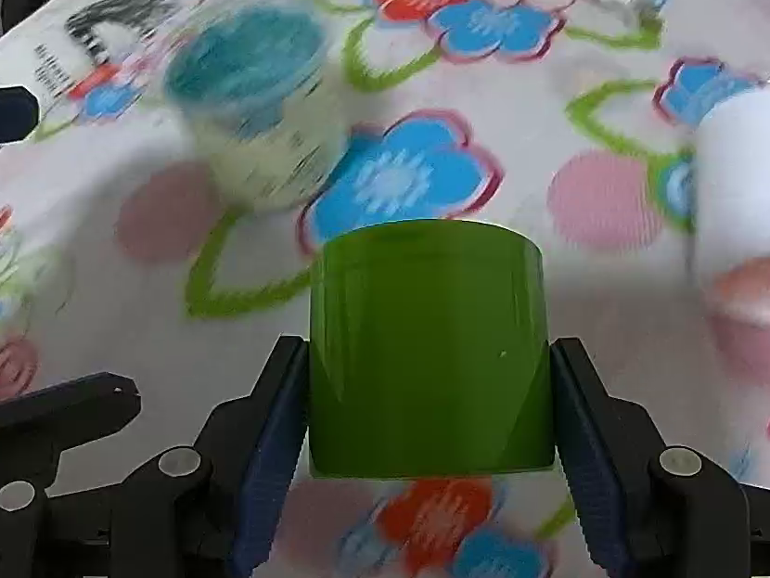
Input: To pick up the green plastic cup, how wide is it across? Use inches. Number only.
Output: 1.7
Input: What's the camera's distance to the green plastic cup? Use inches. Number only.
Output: 3.7
